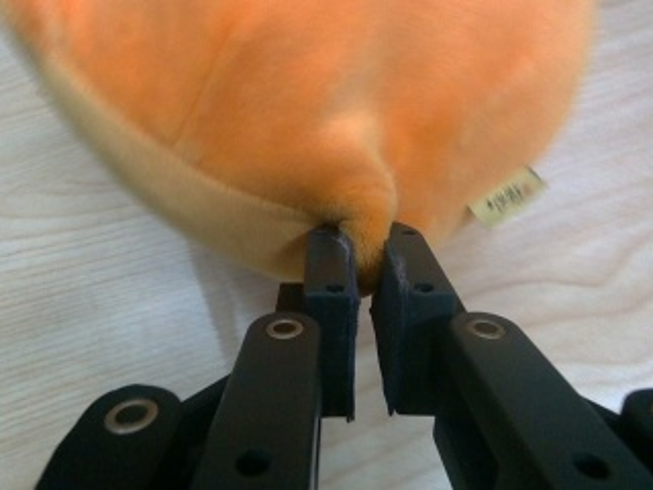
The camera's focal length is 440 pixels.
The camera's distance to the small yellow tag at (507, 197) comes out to 6.0 inches.
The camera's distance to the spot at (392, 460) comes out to 5.1 inches.
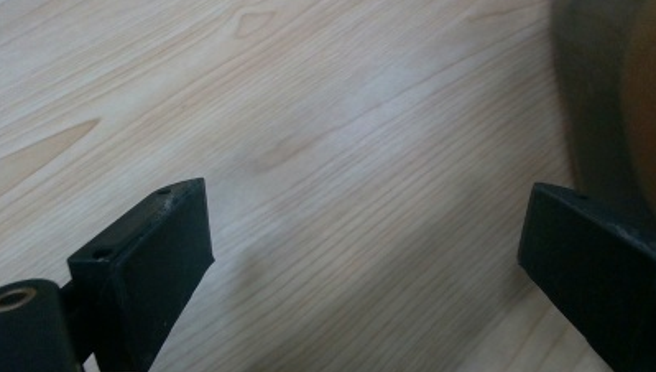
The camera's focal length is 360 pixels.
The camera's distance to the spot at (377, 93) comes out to 5.7 inches.
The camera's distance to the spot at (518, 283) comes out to 4.7 inches.
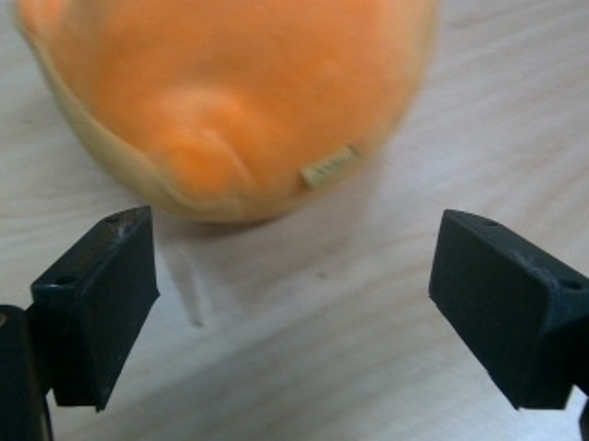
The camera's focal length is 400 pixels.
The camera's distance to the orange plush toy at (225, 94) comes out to 4.9 inches.
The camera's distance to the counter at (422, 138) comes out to 7.8 inches.
